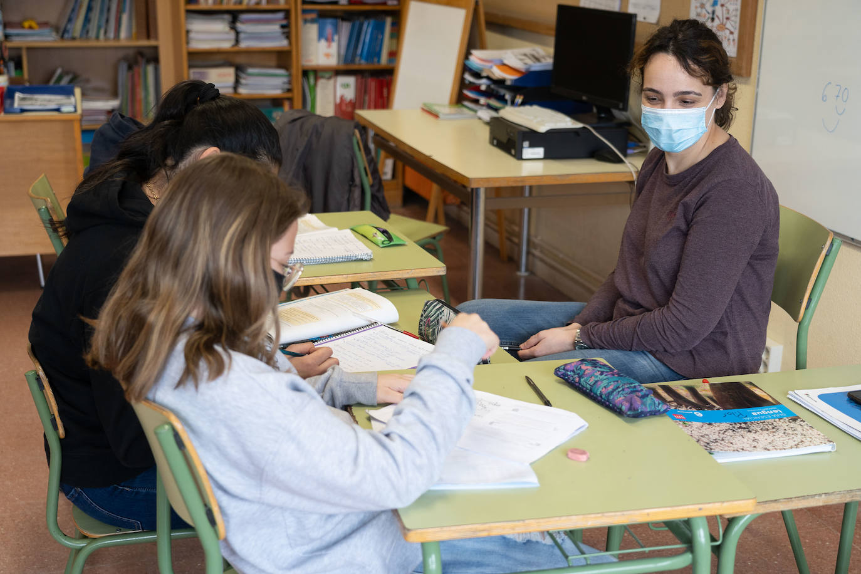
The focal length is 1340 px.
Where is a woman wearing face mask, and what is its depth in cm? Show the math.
Position in the image: (672, 237)
Edges: (633, 376), (719, 41)
Apparent size = sqrt((719 - 633)**2 + (376 - 41)**2) = 346 px
True size ~ 63.6 cm
Distance from the camera = focal length * true size / apparent size = 1340 * 63.6 / 346 = 246.3 cm
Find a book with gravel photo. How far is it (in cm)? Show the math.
Position in the image: (739, 421)
Edges: (650, 386), (833, 448)
Apparent size = sqrt((833 - 650)**2 + (448 - 386)**2) = 193 px
True size ~ 28.7 cm
Distance from the camera = focal length * true size / apparent size = 1340 * 28.7 / 193 = 199.3 cm
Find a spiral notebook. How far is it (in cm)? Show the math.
Position in the image: (375, 348)
Edges: (314, 345), (432, 350)
Apparent size = sqrt((432 - 314)**2 + (350 - 345)**2) = 118 px
True size ~ 20.1 cm
Distance from the camera = focal length * true size / apparent size = 1340 * 20.1 / 118 = 228.3 cm
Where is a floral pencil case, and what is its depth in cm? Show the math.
Position in the image: (610, 388)
Edges: (557, 366), (664, 412)
Apparent size = sqrt((664 - 557)**2 + (412 - 366)**2) = 116 px
True size ~ 17.3 cm
Distance from the camera = focal length * true size / apparent size = 1340 * 17.3 / 116 = 199.8 cm
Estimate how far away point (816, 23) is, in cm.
299.0
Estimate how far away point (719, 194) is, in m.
2.347
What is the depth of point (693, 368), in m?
2.440
